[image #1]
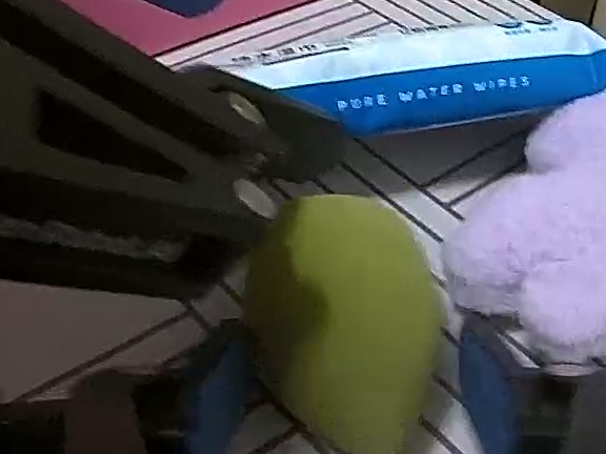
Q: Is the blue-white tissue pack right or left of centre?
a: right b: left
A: a
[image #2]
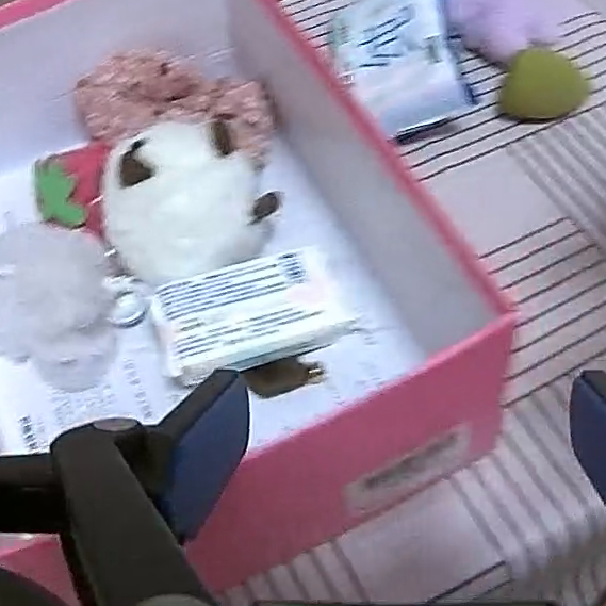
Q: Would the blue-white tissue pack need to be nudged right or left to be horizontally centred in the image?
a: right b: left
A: b
